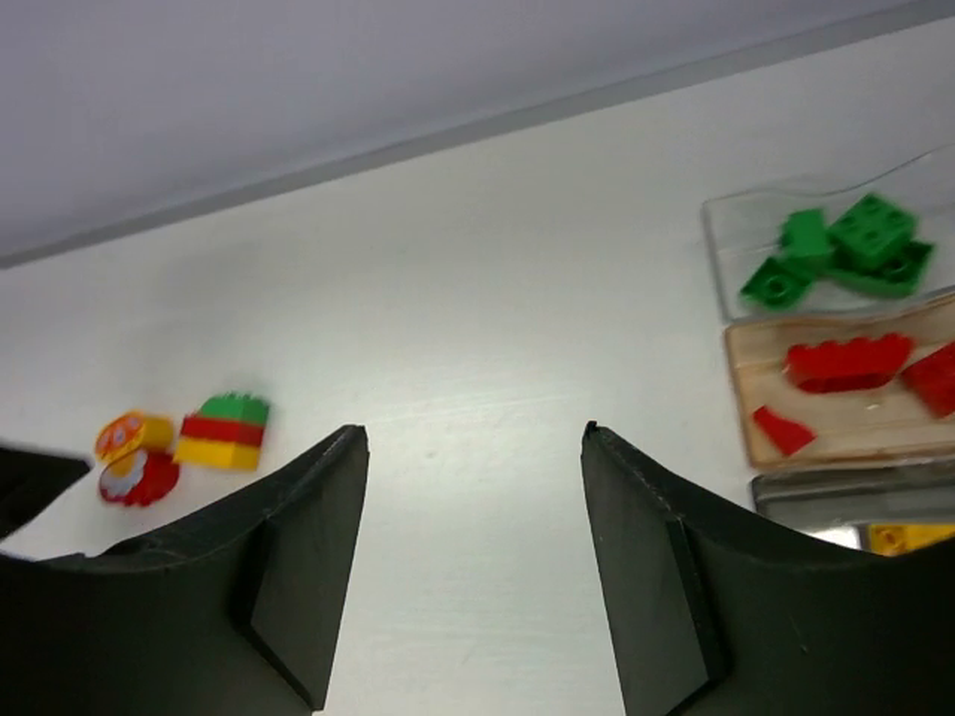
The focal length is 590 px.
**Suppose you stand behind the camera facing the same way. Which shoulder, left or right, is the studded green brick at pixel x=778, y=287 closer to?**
right

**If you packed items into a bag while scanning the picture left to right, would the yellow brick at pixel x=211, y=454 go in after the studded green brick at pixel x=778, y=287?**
no

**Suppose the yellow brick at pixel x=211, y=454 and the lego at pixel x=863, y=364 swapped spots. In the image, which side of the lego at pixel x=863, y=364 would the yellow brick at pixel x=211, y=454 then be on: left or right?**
right

